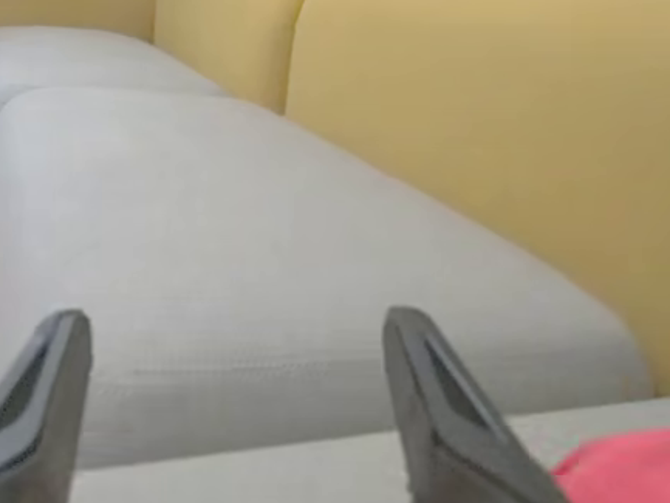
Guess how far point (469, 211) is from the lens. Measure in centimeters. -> 106.0
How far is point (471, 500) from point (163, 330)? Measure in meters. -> 0.500
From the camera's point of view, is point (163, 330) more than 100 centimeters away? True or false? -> False.
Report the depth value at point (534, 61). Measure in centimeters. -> 96.6
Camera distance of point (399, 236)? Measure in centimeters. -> 82.2
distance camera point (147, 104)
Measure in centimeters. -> 128.5
